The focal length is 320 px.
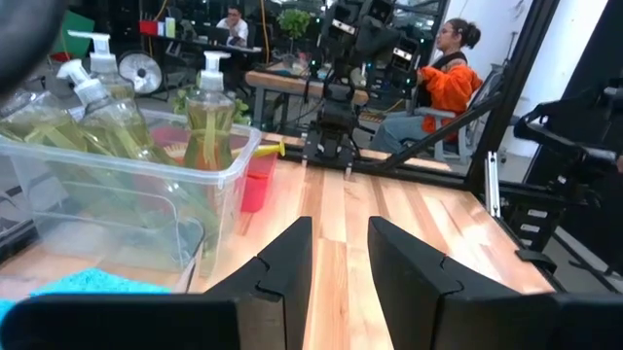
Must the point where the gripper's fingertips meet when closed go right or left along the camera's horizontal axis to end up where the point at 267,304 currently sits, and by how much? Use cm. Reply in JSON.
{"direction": "left", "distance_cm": 1.8}

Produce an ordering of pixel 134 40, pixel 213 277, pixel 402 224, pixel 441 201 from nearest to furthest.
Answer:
pixel 213 277 < pixel 402 224 < pixel 441 201 < pixel 134 40

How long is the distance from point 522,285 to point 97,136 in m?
0.592

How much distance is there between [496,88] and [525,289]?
0.422 m

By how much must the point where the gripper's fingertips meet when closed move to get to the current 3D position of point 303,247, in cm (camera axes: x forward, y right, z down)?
(-2.9, -1.3, -0.1)

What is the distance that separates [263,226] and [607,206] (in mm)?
2557

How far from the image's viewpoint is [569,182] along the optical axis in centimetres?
75.2

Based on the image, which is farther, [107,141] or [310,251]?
[107,141]

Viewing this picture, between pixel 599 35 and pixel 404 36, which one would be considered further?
pixel 599 35

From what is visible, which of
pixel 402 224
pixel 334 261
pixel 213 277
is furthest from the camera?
pixel 402 224

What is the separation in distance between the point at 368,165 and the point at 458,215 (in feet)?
0.741

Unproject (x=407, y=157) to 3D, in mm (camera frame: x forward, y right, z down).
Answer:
(744, 221, -50)

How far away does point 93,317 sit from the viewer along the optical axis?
0.035 meters

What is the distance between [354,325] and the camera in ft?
1.153

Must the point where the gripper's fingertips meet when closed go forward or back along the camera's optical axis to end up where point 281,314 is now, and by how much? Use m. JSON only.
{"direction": "back", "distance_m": 0.052}

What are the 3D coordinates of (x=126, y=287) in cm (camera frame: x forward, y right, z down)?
(32.5, -19.5, 11.4)

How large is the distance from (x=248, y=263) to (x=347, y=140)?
71.2 cm

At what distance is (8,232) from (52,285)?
0.108m

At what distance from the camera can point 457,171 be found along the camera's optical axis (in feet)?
2.715

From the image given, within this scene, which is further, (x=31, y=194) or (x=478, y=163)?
(x=478, y=163)

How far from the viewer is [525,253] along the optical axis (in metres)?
0.536

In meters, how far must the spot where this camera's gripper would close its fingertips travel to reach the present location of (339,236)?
0.401

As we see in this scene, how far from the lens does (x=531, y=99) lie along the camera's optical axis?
3.452 m

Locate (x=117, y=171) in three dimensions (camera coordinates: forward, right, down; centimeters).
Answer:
(31.5, -19.8, -0.6)

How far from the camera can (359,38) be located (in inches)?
20.85

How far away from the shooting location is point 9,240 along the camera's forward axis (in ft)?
1.191

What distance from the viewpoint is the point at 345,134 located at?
0.758m
